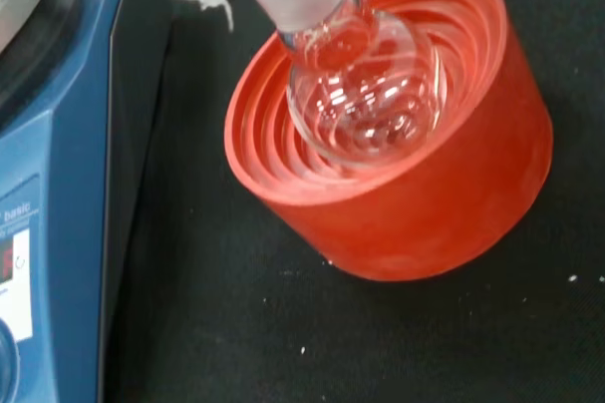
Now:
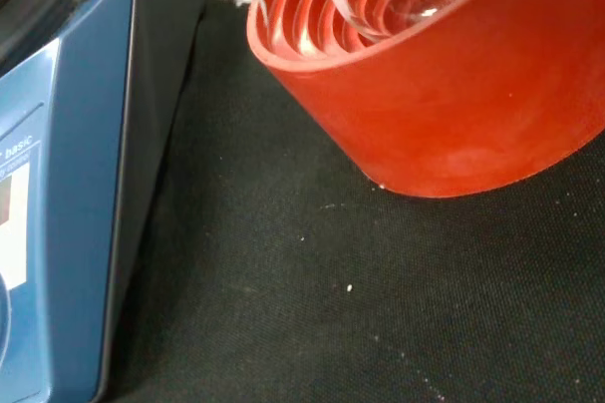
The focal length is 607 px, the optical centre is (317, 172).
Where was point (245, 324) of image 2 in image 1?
[218, 372]
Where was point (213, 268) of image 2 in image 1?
[189, 317]
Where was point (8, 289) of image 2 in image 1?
[16, 341]
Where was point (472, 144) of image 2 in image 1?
[399, 254]
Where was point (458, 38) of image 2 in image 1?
[390, 197]
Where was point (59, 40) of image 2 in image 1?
[49, 113]
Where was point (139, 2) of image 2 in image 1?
[115, 56]
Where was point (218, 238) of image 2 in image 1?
[192, 288]
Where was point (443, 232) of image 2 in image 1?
[376, 312]
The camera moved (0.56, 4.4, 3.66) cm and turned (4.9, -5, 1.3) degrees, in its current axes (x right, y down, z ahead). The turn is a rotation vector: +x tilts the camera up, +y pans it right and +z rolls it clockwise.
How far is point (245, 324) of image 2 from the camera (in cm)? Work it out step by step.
Same point in image 1: (218, 372)
Lens distortion: small
Corrected for the turn = (218, 372) rotated by (-4.9, 5, -1.3) degrees = (275, 431)
Shift in y = 431 - 324 = 107 px
Pixels from centre = 431 - 172 = 259 px
Depth = (focal length * move down - pixels from centre * move ahead) / shift = (607 * 4.4 - 259 * 3.66) / 107 = (2670.8 - 947.94) / 107 = 1722.86 / 107 = 16.1 cm
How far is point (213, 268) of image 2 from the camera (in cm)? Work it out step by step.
Same point in image 1: (189, 317)
Lens distortion: small
Corrected for the turn = (189, 317) rotated by (-4.9, 5, -1.3) degrees = (245, 373)
Shift in y = 373 - 268 = 105 px
Pixels from centre = 373 - 172 = 201 px
Depth = (focal length * move down - pixels from centre * move ahead) / shift = (607 * 4.4 - 201 * 3.66) / 105 = (2670.8 - 735.66) / 105 = 1935.14 / 105 = 18.4 cm
